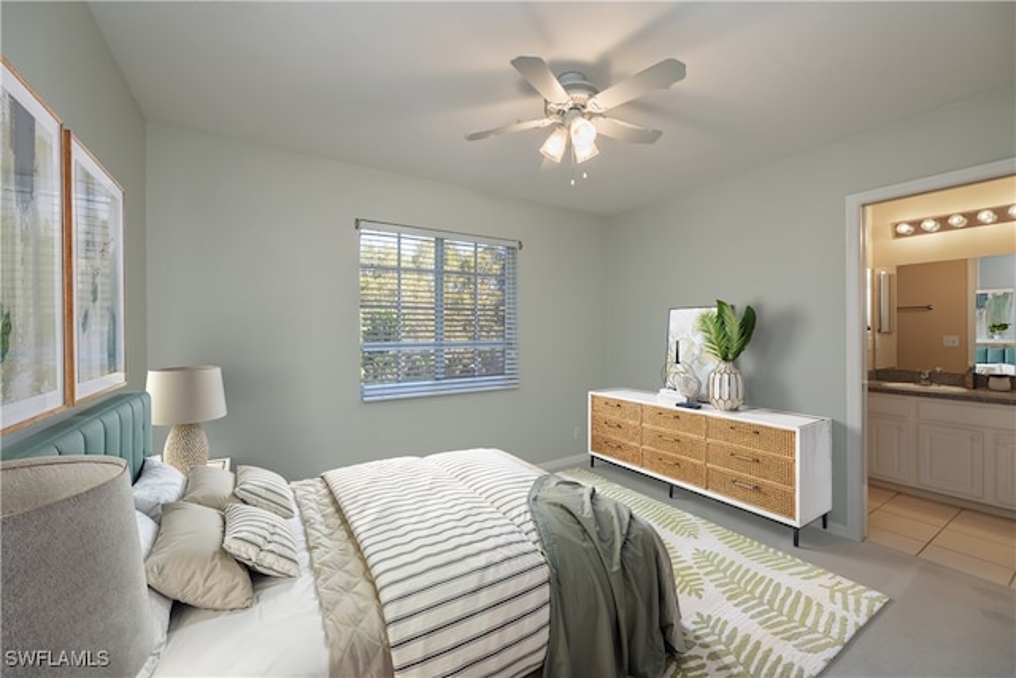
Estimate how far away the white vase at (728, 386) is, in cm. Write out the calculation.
Edges: (725, 361), (725, 411)
Real span ≈ 38.1 cm
Span in the image = 411 − 361 = 50 px
Focal length ≈ 420 px
Distance = focal length × real span / span in the image = 420 × 38.1 / 50 = 320.0 cm
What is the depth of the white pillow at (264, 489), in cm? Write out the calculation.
Edges: (234, 481), (296, 505)
Real span ≈ 28.8 cm
Span in the image = √((296 − 234)² + (505 − 481)²) = 66 px
Distance = focal length × real span / span in the image = 420 × 28.8 / 66 = 183.3 cm
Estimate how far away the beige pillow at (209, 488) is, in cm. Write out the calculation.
Edges: (186, 486), (236, 499)
Real span ≈ 21.7 cm
Span in the image = √((236 − 186)² + (499 − 486)²) = 52 px
Distance = focal length × real span / span in the image = 420 × 21.7 / 52 = 175.3 cm
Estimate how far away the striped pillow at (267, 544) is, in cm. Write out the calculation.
Edges: (223, 540), (296, 540)
Real span ≈ 24.4 cm
Span in the image = 296 − 223 = 73 px
Distance = focal length × real span / span in the image = 420 × 24.4 / 73 = 140.4 cm
